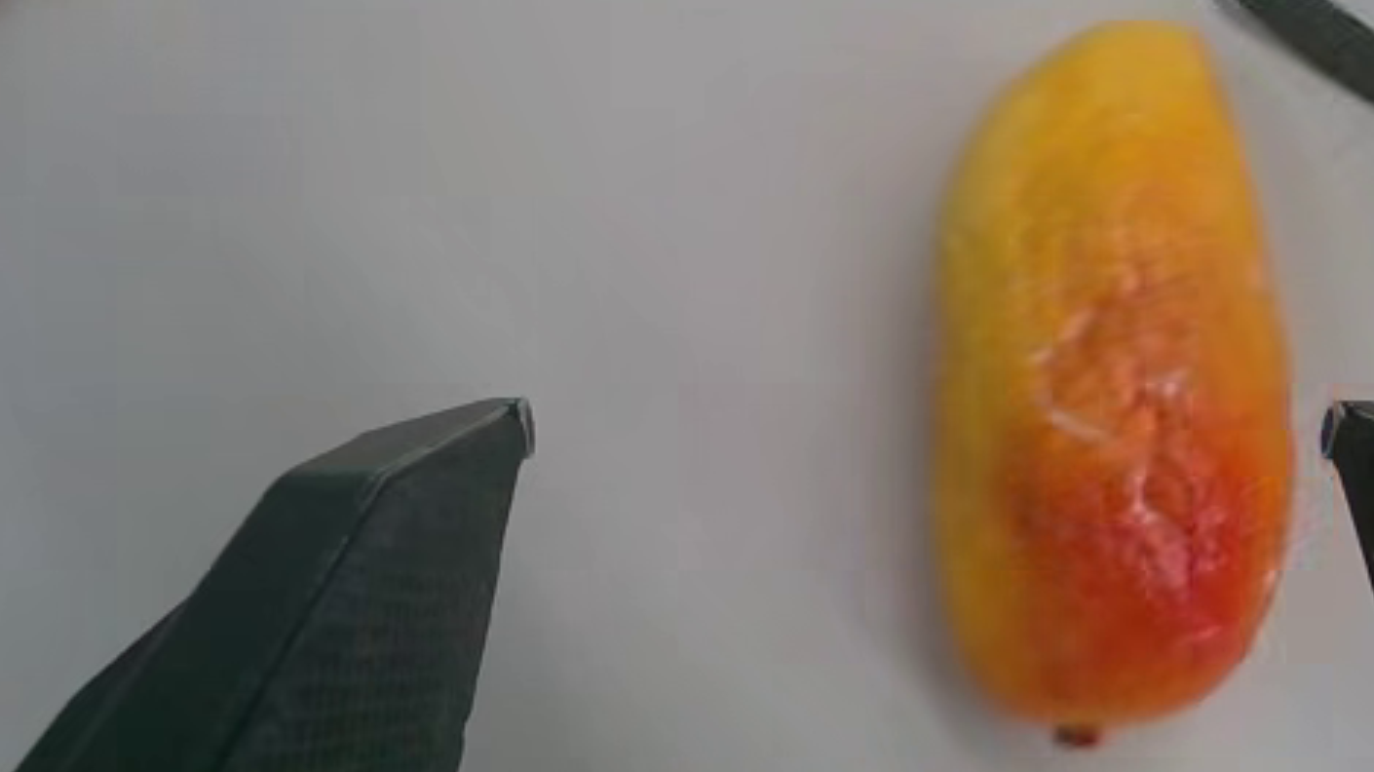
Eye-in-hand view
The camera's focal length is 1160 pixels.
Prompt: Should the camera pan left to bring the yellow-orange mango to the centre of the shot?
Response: No.

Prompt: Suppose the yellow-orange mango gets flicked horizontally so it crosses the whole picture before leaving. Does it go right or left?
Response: Left.

